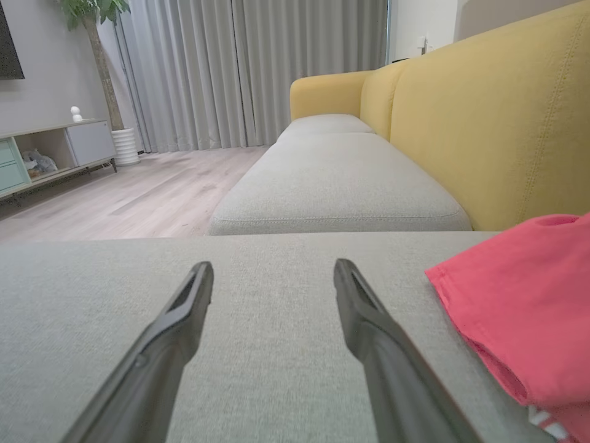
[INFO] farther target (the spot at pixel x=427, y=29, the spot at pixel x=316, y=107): The spot at pixel x=316, y=107
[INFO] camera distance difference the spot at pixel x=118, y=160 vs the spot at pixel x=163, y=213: 1.4 metres
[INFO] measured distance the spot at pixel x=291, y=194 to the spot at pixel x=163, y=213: 1.2 metres
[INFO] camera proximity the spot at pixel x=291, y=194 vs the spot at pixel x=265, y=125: The spot at pixel x=291, y=194
